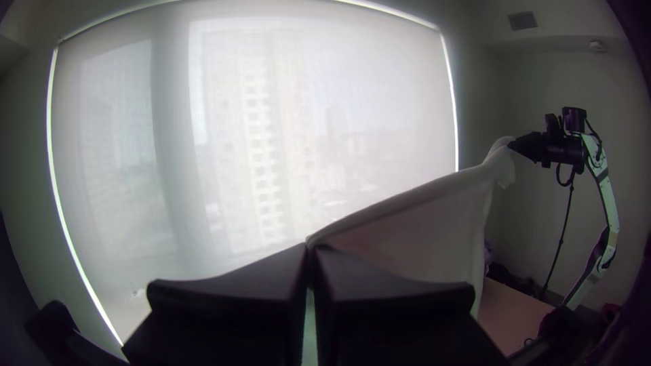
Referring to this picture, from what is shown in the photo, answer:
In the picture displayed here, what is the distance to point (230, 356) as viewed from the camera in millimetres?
33

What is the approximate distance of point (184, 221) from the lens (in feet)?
2.336

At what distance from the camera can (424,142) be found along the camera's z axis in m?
0.964

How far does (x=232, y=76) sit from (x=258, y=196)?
41.8cm

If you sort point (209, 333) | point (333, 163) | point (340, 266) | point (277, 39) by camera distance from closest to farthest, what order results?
point (209, 333) < point (340, 266) < point (277, 39) < point (333, 163)

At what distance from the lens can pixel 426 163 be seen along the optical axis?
991 millimetres

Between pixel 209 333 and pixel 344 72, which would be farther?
pixel 344 72

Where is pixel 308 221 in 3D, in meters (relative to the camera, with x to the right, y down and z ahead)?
(-0.001, 0.127, 0.871)

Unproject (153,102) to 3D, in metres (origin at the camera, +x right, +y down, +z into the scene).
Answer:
(-0.500, -0.273, 0.596)

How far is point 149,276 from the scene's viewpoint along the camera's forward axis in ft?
2.223

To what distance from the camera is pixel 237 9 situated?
593 mm

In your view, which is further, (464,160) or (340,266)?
(464,160)

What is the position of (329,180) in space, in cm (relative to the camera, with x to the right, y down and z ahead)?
(7.7, -2.5, 86.1)

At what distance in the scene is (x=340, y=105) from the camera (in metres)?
0.802

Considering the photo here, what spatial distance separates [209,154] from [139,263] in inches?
19.46

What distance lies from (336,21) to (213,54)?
456mm

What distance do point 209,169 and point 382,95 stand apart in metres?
0.700

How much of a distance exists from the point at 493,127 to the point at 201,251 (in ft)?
4.359

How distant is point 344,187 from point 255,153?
355 millimetres

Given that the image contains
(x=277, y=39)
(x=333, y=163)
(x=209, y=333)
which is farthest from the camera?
(x=333, y=163)

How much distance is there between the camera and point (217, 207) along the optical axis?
0.750 metres

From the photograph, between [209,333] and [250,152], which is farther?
[250,152]

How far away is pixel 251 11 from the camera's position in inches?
23.92
